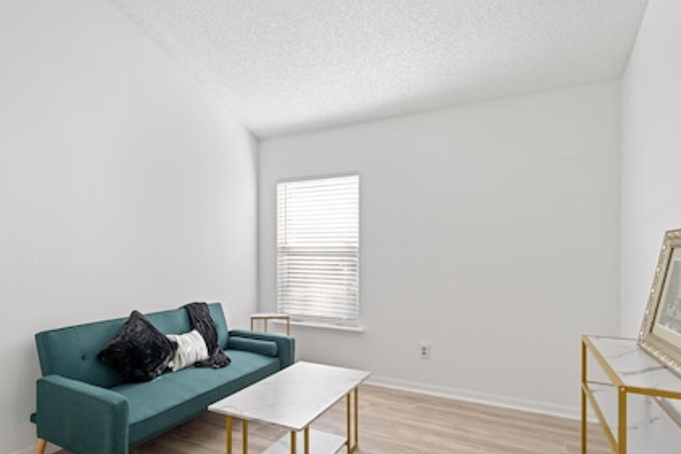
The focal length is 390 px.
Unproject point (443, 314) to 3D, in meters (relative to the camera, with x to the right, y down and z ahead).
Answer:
(0.86, 0.79, 3.64)

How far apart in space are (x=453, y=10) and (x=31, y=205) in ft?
9.60

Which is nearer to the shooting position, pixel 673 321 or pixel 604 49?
pixel 673 321

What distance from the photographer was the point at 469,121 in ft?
12.1

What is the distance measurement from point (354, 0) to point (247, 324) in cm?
309

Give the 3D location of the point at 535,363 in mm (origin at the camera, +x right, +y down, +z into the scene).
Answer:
(1486, 1093, 3357)

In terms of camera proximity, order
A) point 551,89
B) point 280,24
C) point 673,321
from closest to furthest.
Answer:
point 673,321
point 280,24
point 551,89

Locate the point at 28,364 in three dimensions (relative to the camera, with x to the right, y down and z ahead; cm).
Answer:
(-193, 85, 207)

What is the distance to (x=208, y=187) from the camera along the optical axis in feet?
12.1

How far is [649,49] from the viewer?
260 cm

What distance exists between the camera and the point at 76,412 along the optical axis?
181cm

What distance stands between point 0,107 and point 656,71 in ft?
11.9

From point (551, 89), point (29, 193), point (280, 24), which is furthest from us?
point (551, 89)

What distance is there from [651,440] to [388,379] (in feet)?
7.46

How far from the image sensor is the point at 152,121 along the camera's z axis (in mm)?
3085

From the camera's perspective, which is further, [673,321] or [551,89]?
[551,89]

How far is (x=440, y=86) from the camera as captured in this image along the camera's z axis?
3461mm

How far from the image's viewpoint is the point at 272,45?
122 inches

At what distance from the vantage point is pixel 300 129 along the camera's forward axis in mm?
4245

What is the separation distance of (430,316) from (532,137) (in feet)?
5.46

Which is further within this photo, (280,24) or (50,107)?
(280,24)

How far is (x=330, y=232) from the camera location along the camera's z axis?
4.13 m

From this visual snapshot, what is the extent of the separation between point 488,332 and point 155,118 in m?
3.30
